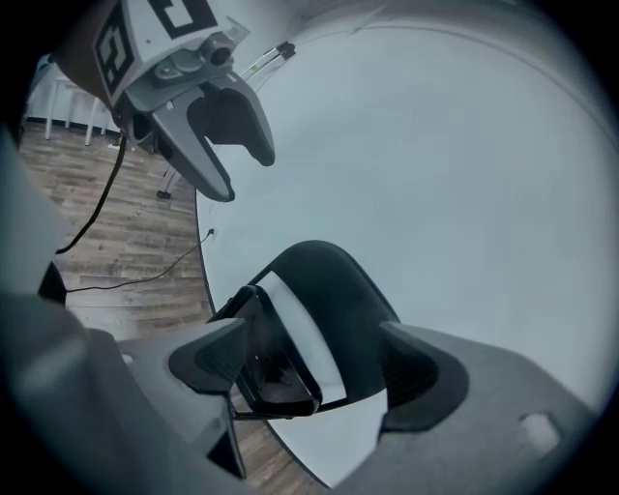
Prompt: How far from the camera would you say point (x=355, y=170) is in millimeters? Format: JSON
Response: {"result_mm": 363}

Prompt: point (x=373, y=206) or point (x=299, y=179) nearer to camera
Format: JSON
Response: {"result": "point (x=373, y=206)"}

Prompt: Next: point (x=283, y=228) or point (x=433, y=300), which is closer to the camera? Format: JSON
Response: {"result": "point (x=433, y=300)"}

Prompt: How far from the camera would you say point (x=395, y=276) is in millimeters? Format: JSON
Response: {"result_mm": 284}

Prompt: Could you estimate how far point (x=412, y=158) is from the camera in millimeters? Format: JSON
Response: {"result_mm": 273}

